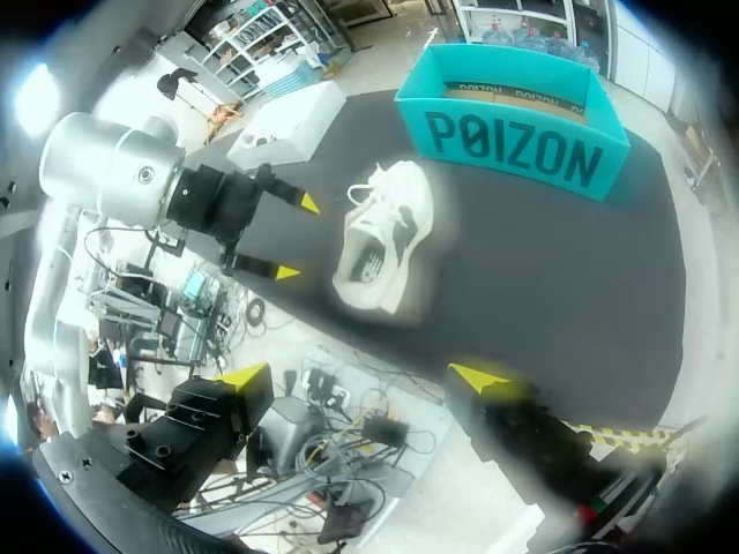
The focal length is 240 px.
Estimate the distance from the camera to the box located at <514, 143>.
Approximately 11.6 inches.
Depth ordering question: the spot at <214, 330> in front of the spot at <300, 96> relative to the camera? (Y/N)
N.
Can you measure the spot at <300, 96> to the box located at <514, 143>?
About 26.9 inches, straight-line.
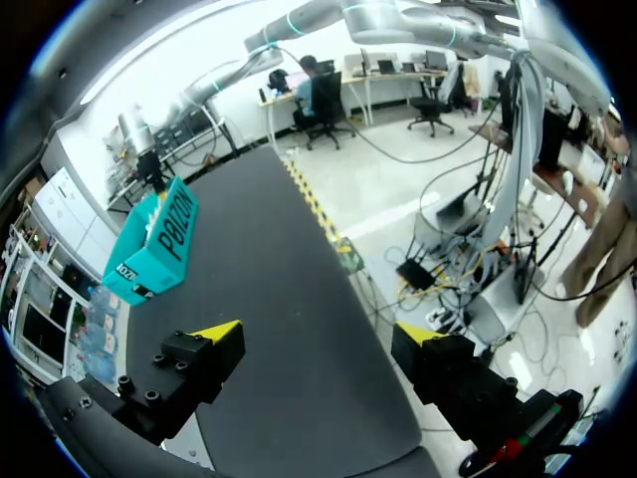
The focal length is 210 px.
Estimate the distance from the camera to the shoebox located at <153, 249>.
Approximately 16.0 inches.
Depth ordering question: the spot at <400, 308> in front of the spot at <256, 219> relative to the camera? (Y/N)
N.
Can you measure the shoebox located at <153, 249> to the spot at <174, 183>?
About 12.3 inches, straight-line.
